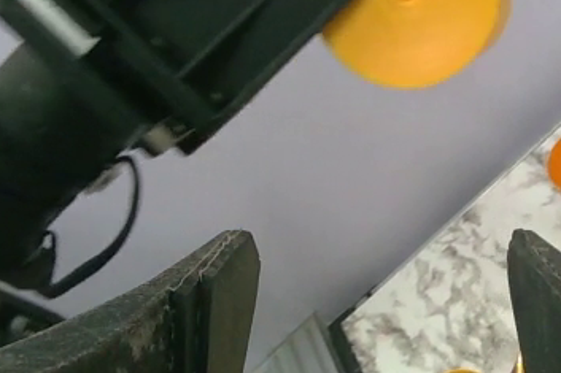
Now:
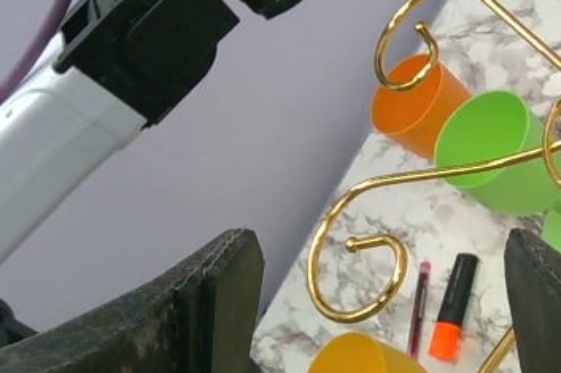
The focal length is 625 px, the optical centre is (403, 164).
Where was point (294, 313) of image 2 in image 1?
[399, 308]
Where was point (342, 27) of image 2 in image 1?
[528, 51]
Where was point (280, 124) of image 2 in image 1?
[440, 126]
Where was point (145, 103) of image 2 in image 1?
moved
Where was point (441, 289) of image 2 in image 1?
hidden
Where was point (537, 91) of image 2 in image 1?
out of view
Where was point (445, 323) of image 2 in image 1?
out of view
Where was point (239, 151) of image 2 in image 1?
[395, 140]
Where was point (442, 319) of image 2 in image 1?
out of view
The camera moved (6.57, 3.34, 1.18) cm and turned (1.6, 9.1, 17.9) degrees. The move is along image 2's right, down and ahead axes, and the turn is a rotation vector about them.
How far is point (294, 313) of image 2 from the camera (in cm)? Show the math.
Match in image 1: (399, 308)
Lens distortion: small
Without the rotation = (399, 308) rotated by (-1.6, -9.1, -17.9) degrees = (348, 337)
Parallax in x = 348 − 294 = 54 px
Pixels from centre = 348 − 403 = -55 px
Depth = (focal length × move right − pixels from centre × move ahead) ÷ parallax = (625 × 6.57 − (-55) × 1.18) ÷ 54 = (4106.25 − (-64.9)) ÷ 54 = 4171.15 ÷ 54 = 77.2 cm
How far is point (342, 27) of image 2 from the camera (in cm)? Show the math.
Match in image 1: (528, 51)
Lens distortion: small
Without the rotation = (528, 51) rotated by (-1.6, -9.1, -17.9) degrees = (391, 53)
Parallax in x = 391 − 342 = 49 px
Pixels from centre = 391 − 403 = -12 px
Depth = (focal length × move right − pixels from centre × move ahead) ÷ parallax = (625 × 6.57 − (-12) × 1.18) ÷ 49 = (4106.25 − (-14.16)) ÷ 49 = 4120.41 ÷ 49 = 84.1 cm
